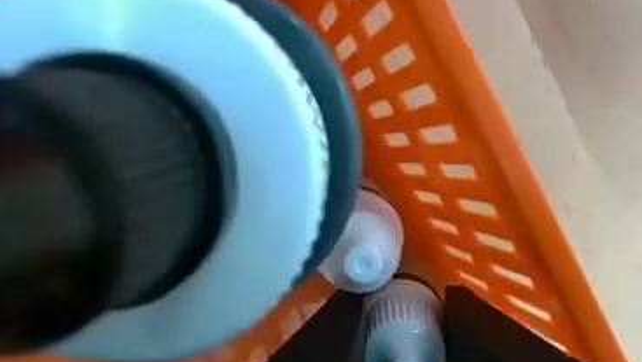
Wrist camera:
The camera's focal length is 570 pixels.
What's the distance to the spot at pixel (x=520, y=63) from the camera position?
133 millimeters
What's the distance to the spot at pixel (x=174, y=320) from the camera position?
44 millimeters
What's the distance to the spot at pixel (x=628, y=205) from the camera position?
137 millimeters
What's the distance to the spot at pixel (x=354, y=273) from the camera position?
102 millimeters
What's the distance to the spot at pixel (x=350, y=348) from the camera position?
78 millimeters
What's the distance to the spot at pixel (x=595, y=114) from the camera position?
135 millimeters
